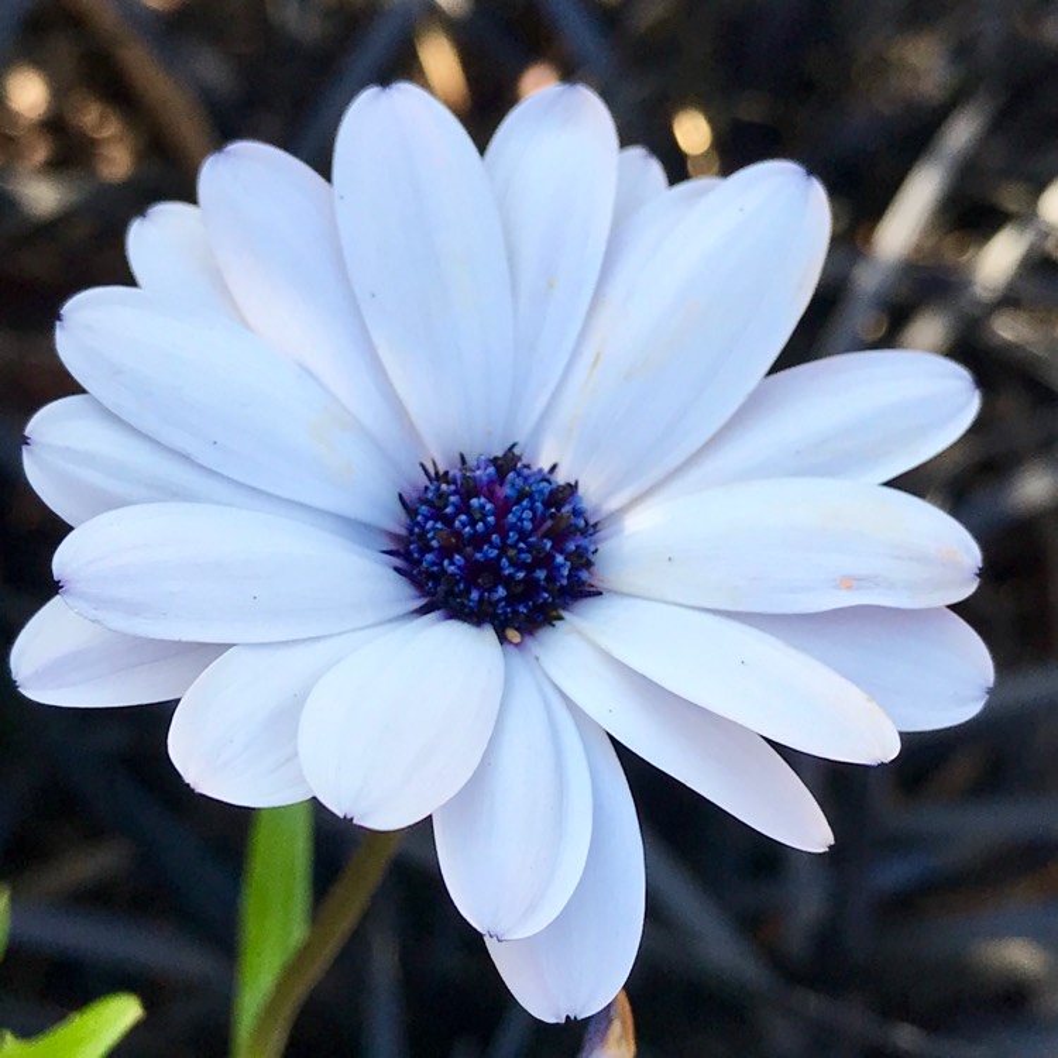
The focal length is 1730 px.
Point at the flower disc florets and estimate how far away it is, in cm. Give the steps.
Pixel: (498, 543)
Opposite edges: (401, 502), (590, 576)
Apparent span = sqrt((590 - 401)^2 + (576 - 502)^2) = 203 px
True span ≈ 1.3 cm
Depth = focal length * true span / apparent span = 1730 * 1.3 / 203 = 11.1 cm
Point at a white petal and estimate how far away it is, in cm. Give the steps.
Pixel: (790, 549)
Opposite edges: (601, 546), (979, 552)
Apparent span = sqrt((979 - 601)^2 + (552 - 546)^2) = 378 px
True span ≈ 2.2 cm
Depth = focal length * true span / apparent span = 1730 * 2.2 / 378 = 10.1 cm
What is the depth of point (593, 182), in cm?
10.7
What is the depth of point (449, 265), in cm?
10.9
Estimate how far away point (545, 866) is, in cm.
9.1
